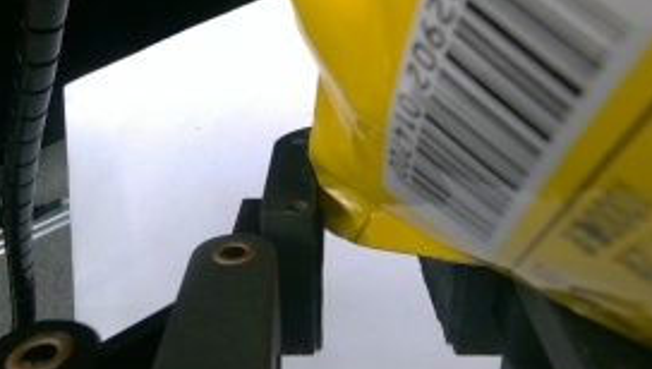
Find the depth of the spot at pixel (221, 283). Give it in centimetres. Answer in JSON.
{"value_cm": 6.9}
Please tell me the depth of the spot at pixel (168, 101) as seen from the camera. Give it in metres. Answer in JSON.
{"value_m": 0.345}
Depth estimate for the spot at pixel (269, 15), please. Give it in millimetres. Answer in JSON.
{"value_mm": 377}
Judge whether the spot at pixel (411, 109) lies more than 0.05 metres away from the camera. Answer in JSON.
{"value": true}
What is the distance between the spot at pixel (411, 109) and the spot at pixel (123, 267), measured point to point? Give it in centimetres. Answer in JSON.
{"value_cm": 24.6}
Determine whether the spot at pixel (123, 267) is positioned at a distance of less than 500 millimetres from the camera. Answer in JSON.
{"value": true}
